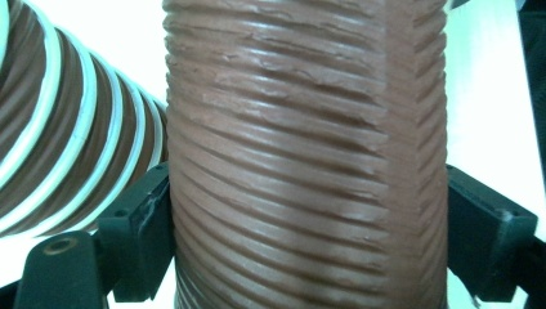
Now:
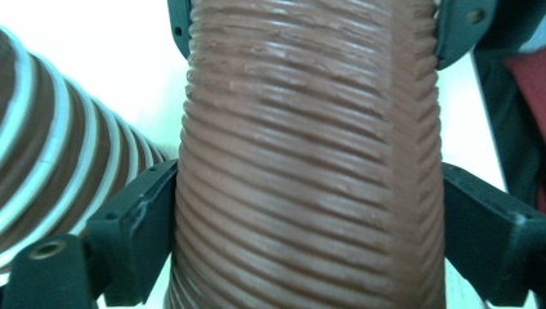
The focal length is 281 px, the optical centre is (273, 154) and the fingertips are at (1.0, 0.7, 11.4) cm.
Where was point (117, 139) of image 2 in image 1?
[143, 113]
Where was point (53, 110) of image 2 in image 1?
[82, 86]
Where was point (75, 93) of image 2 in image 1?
[100, 67]
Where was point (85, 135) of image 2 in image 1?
[113, 111]
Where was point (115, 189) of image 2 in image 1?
[142, 162]
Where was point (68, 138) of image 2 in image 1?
[97, 113]
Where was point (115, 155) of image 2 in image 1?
[141, 128]
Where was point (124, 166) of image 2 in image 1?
[149, 139]
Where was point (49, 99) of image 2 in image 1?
[77, 74]
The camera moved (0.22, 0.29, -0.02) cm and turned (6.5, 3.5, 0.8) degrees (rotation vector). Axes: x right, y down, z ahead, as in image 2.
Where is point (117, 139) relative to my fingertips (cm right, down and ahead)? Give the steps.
In image 1: (143, 113)
Lens distortion: small
With the camera's turn undone = (143, 113) rotated by (-6.5, -3.5, -0.8) degrees = (123, 146)
Parallax in y = 146 - 139 = 7 px, too small to triangulate
Estimated depth ≈ 12.5 cm
Right of the camera = (x - centre x) × depth / focal length = (117 - 273) × 12.5 / 281 = -6.9 cm
Down from the camera = (y - centre y) × depth / focal length = (139 - 154) × 12.5 / 281 = -0.7 cm
From the fingertips = (right, down, depth) - fingertips = (-6.9, -0.7, 12.5) - (1.0, 0.7, 11.4) = (-7.9, -1.4, 1.1) cm
If I closed now, would that point be between the fingertips? no
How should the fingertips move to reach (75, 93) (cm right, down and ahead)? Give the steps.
In image 1: (100, 67)
Lens distortion: small
With the camera's turn undone = (100, 67) rotated by (-6.5, -3.5, -0.8) degrees = (80, 101)
Parallax in y = 101 - 93 = 8 px, too small to triangulate
Estimated depth ≈ 11.2 cm
Right of the camera = (x - centre x) × depth / focal length = (75 - 273) × 11.2 / 281 = -7.9 cm
Down from the camera = (y - centre y) × depth / focal length = (93 - 154) × 11.2 / 281 = -2.4 cm
From the fingertips = (right, down, depth) - fingertips = (-7.9, -2.4, 11.2) - (1.0, 0.7, 11.4) = (-8.9, -3.1, -0.2) cm
If I closed now, would that point be between the fingertips? no
